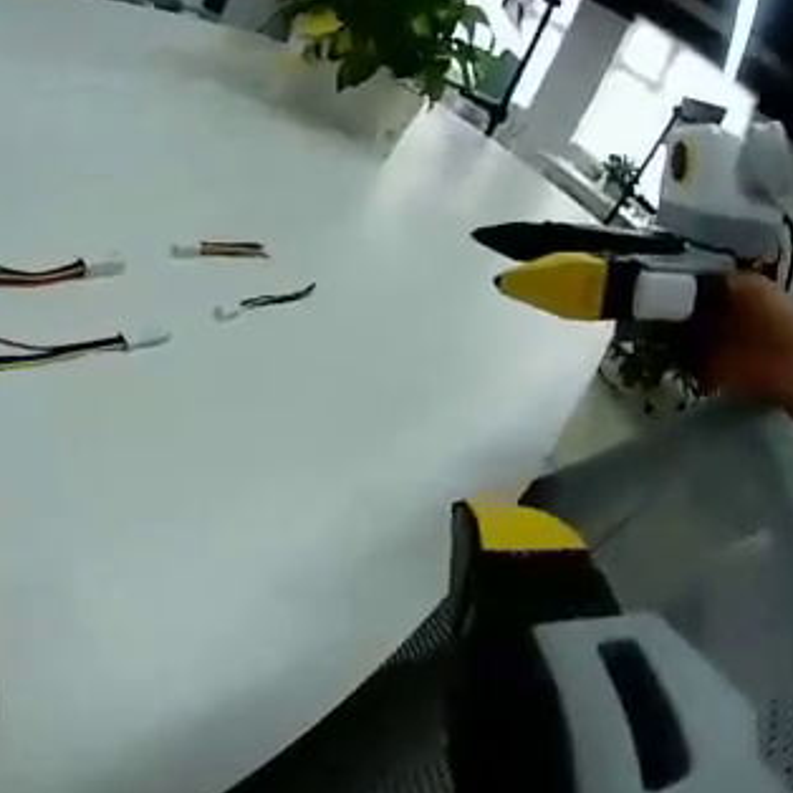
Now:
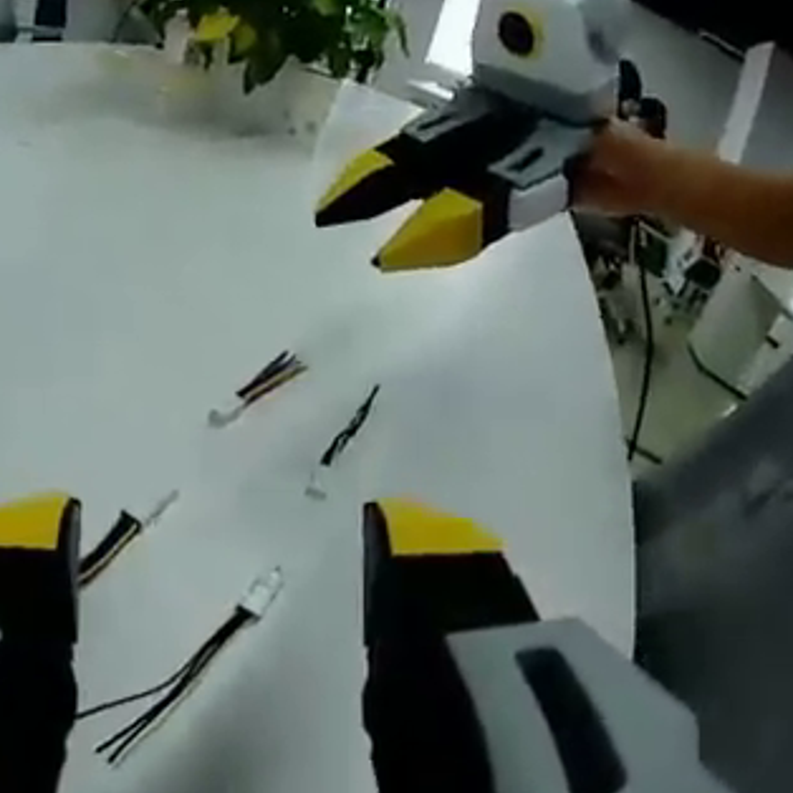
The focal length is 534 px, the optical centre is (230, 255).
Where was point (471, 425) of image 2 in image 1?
[389, 347]
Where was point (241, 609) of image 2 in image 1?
[121, 340]
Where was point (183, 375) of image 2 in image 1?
[172, 225]
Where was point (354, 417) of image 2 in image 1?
[286, 295]
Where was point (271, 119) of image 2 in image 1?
[360, 123]
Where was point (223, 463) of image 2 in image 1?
[167, 273]
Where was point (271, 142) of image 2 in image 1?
[354, 140]
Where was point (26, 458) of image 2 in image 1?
[41, 222]
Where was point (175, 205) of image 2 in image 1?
[235, 146]
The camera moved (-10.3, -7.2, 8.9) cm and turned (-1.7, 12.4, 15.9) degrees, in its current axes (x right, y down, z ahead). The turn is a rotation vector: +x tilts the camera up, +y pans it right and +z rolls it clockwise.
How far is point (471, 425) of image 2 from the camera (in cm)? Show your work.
Match in image 1: (389, 347)
Lens distortion: too large to triangulate
Depth by eye ~ 29.1 cm
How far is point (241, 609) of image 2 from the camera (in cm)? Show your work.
Match in image 1: (121, 340)
Lens distortion: too large to triangulate
Depth by eye ~ 16.4 cm
